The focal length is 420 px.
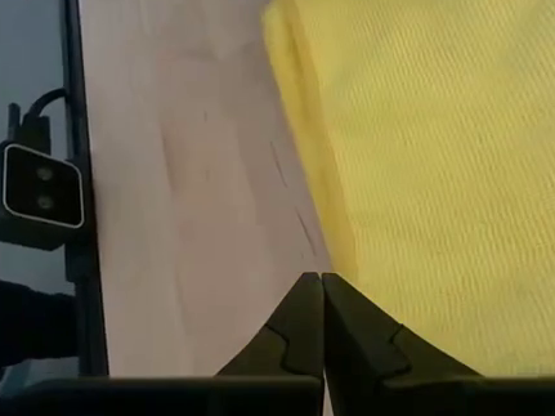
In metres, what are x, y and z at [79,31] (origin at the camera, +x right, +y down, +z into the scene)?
(-0.149, -0.132, 0.317)

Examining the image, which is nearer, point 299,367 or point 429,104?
point 299,367

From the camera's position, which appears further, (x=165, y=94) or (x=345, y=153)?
(x=165, y=94)

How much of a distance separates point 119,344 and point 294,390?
20.6 cm

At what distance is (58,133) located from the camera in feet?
0.92

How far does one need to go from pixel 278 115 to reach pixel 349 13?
0.06m

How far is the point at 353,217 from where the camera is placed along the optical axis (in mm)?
173

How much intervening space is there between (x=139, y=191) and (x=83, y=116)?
0.284 feet

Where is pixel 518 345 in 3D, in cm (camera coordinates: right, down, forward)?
(8.0, 4.6, 13.4)

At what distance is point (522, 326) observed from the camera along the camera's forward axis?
0.13m

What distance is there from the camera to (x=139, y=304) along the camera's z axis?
0.707 ft

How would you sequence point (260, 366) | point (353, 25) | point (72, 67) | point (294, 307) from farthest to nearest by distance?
point (72, 67) → point (353, 25) → point (294, 307) → point (260, 366)

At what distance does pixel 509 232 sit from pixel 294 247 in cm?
8.4

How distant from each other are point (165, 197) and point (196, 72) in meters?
0.07

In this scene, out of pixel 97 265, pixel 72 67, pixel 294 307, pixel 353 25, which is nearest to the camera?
pixel 294 307

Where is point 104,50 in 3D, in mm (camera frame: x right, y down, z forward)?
(-120, -109, 293)

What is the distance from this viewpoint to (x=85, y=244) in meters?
0.24

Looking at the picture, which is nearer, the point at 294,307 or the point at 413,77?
the point at 294,307

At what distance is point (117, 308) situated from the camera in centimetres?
22.2

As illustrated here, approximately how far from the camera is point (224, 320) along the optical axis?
18.9 centimetres

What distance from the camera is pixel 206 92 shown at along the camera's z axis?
0.23 m

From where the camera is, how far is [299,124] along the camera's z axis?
19.9 centimetres

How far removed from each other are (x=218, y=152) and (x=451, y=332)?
13.9cm
